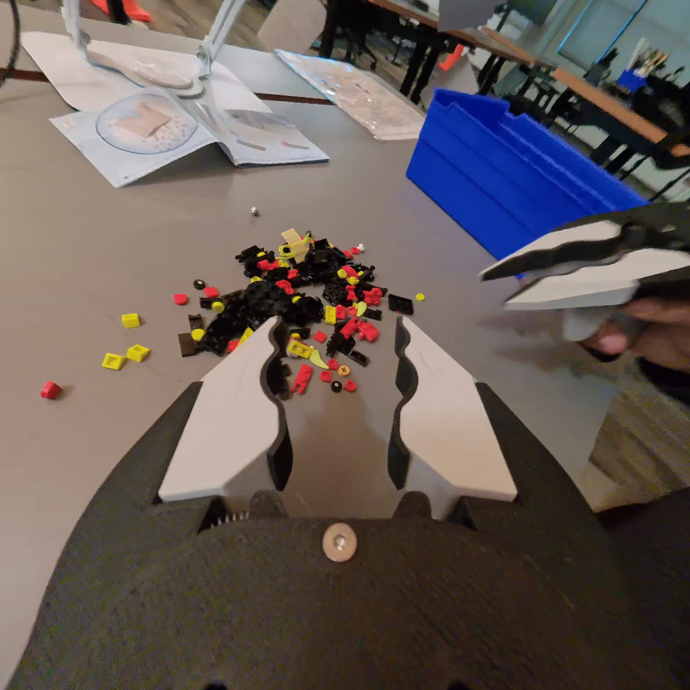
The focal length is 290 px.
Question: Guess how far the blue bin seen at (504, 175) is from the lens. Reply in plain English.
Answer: 0.33 meters.

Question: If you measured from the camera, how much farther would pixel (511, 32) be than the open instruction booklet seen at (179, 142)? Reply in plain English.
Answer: Depth difference is 4.32 meters.

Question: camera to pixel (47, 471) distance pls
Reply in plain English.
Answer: 0.13 meters.

